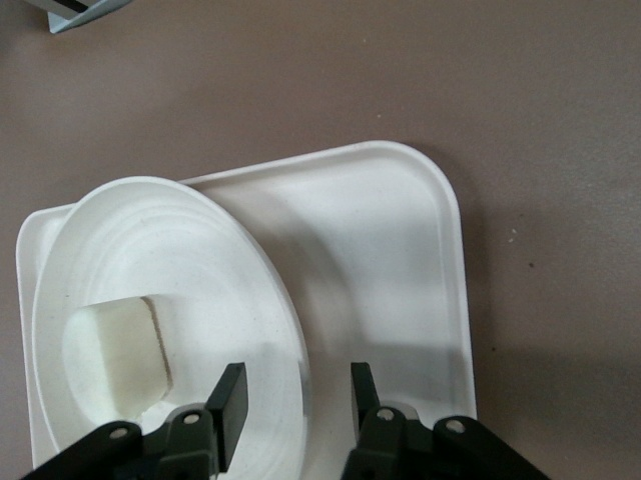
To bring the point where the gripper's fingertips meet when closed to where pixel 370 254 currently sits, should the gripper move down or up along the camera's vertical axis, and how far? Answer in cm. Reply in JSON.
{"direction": "up", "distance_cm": 5.4}

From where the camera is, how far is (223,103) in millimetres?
205

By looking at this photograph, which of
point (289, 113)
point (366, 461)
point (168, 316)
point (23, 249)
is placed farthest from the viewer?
point (23, 249)

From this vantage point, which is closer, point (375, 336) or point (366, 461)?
point (366, 461)

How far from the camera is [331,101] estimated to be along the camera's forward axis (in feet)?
0.584

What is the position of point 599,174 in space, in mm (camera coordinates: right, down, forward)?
(97, -23, 134)

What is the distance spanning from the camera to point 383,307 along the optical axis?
167 mm

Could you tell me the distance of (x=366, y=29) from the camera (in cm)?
16.9

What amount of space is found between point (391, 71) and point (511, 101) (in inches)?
1.99

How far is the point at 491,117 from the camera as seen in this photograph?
14.9cm

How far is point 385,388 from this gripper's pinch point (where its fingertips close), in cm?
3.9

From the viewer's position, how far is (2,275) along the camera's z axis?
31.2 centimetres

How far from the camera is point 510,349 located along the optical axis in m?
0.149

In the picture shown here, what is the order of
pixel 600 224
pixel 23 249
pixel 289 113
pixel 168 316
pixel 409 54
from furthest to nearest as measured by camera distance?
pixel 23 249 → pixel 168 316 → pixel 289 113 → pixel 409 54 → pixel 600 224

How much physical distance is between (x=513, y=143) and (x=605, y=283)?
0.195 ft

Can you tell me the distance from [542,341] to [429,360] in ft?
0.141

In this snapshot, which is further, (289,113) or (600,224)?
(289,113)

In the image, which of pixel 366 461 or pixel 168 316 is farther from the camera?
pixel 168 316

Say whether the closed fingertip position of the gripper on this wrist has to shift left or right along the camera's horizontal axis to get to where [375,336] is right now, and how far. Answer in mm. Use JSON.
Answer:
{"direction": "right", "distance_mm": 34}

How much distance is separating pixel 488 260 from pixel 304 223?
8.1 cm

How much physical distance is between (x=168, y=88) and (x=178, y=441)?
192 mm

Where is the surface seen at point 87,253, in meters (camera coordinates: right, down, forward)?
(-0.144, 0.007, 0.235)

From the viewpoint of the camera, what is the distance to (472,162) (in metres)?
0.152

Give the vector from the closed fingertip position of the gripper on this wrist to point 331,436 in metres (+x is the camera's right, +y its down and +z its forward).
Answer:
(0.015, 0.032, 0.017)

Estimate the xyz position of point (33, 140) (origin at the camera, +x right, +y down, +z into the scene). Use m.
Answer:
(-0.214, -0.075, 0.284)

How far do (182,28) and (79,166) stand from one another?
12.0 cm

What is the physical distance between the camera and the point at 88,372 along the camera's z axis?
192 mm
